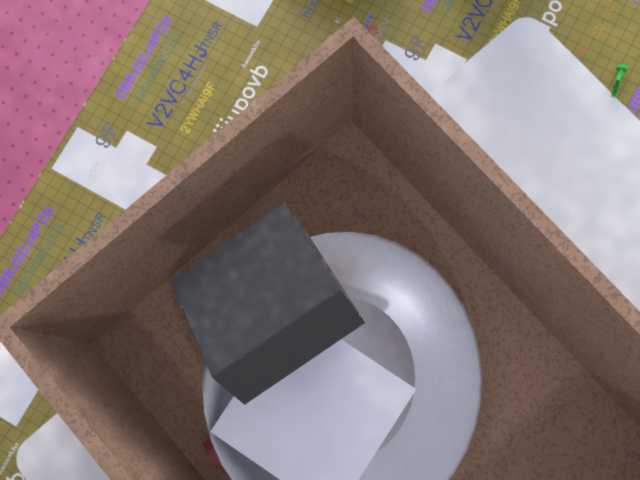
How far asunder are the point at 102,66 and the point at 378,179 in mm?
956

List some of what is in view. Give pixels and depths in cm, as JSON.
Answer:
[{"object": "box", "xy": [264, 305], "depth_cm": 49.4}]

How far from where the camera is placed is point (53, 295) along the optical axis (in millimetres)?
512

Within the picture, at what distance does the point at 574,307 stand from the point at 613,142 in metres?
0.20

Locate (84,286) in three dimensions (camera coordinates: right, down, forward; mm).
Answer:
(-155, 31, 540)

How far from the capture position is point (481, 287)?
2.176ft

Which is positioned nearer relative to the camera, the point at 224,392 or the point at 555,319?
the point at 224,392

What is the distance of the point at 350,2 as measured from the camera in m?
0.71

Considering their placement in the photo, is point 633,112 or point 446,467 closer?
point 446,467

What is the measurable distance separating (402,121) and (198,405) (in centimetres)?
27.6

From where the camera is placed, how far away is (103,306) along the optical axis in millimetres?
605

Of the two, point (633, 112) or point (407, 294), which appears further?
point (633, 112)

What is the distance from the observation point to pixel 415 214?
676 millimetres

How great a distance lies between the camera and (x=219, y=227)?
26.02 inches

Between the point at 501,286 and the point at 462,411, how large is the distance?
10.8 cm

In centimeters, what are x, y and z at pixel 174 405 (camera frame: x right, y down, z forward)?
(-11.6, 13.2, 65.4)

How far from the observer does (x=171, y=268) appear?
65.5cm

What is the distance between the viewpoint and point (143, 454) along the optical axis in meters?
0.55
